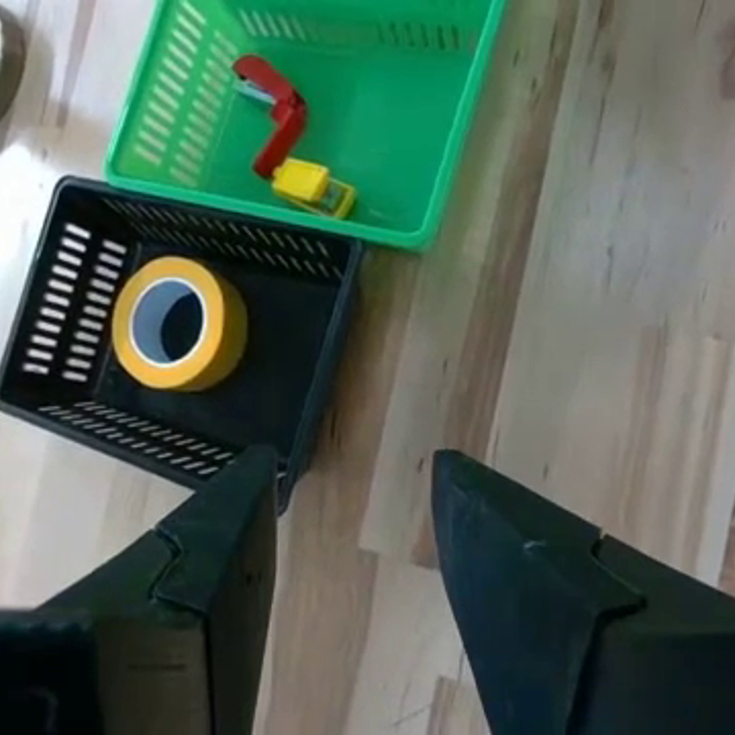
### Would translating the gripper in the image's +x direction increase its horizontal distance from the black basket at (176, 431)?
yes

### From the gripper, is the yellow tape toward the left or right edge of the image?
left

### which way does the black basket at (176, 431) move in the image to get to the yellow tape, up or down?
up

